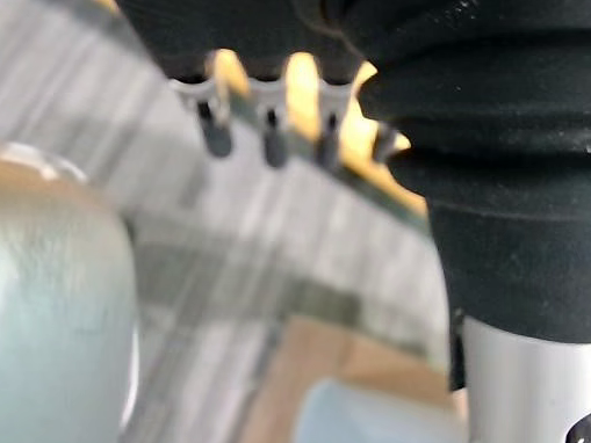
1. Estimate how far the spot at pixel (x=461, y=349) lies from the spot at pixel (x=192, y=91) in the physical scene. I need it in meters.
~0.117 meters
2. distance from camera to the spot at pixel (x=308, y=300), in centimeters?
~59.5 centimeters
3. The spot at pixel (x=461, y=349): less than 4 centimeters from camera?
no
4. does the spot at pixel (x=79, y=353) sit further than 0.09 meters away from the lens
yes
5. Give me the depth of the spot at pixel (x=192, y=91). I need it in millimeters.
~128 millimeters
